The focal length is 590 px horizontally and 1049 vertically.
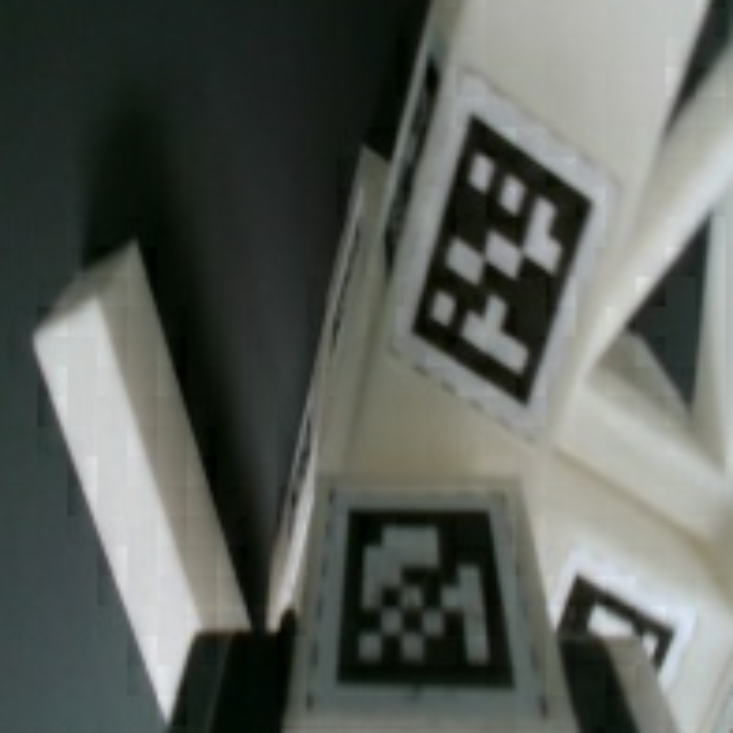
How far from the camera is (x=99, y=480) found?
0.176 meters

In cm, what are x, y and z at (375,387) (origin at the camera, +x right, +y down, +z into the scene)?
(0.1, 0.2, 9.3)

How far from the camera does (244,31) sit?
0.579 feet

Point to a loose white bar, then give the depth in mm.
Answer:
(136, 454), 174 mm

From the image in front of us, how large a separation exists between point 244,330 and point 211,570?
4.8cm

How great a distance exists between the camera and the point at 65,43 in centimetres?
17.7

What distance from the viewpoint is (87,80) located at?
179 mm

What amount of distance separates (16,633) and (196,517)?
84mm

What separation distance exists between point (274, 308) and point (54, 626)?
0.112 meters

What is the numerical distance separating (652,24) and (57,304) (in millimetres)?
167

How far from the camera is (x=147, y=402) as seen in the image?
0.181m

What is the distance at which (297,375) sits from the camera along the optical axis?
20.2 cm

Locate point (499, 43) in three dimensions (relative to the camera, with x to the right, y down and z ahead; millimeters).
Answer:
(18, -25, 81)

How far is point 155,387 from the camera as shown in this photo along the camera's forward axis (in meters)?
0.187

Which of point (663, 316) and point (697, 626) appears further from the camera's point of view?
point (663, 316)

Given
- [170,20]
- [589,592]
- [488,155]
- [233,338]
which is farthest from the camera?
[233,338]

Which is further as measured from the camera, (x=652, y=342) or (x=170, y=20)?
(x=652, y=342)

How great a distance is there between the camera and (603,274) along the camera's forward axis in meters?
0.089
